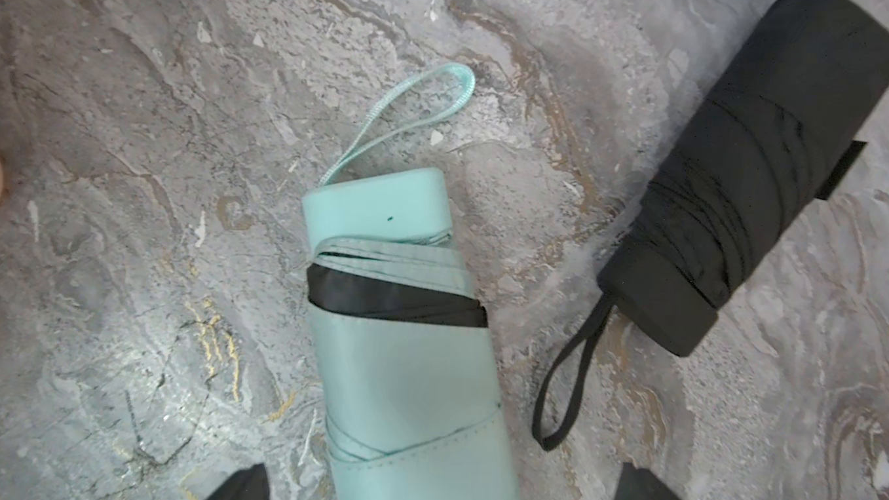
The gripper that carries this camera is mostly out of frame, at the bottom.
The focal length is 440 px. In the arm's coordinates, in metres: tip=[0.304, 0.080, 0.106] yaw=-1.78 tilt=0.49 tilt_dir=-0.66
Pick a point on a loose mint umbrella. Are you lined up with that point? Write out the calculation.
Loose mint umbrella: pixel (420, 431)
Spot straight below the gripper: (408, 390)
Error right in the image ≈ 0.004 m
Error up in the image ≈ -0.014 m
Image right, in the arm's axes = (cos(yaw), sin(yaw)) = (cos(-1.78), sin(-1.78)) = (-0.208, -0.978)
Image up, in the arm's axes = (-sin(yaw), cos(yaw)) = (0.978, -0.208)
Move = error right × image right + error up × image up = 0.004 × (-0.208, -0.978) + (-0.014) × (0.978, -0.208) = (-0.015, -0.001) m
New position = tip + move = (0.304, 0.080) + (-0.015, -0.001) = (0.289, 0.079) m
Length of the move = √((-0.015)² + (-0.001)²) = 0.015 m
Lined up (within 0.02 m)? 0.015 < 0.02, so yes
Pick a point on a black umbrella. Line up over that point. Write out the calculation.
Black umbrella: pixel (753, 181)
Spot straight below the gripper: (408, 390)
Error right in the image ≈ 0.145 m
Error up in the image ≈ 0.073 m
Image right, in the arm's axes = (cos(yaw), sin(yaw)) = (cos(-1.78), sin(-1.78)) = (-0.208, -0.978)
Image up, in the arm's axes = (-sin(yaw), cos(yaw)) = (0.978, -0.208)
Move = error right × image right + error up × image up = 0.145 × (-0.208, -0.978) + 0.073 × (0.978, -0.208) = (0.041, -0.157) m
New position = tip + move = (0.304, 0.080) + (0.041, -0.157) = (0.345, -0.077) m
Length of the move = √(0.041² + (-0.157)²) = 0.162 m
Lined up before moving (within 0.02 m)? 0.162 ≥ 0.02, so no
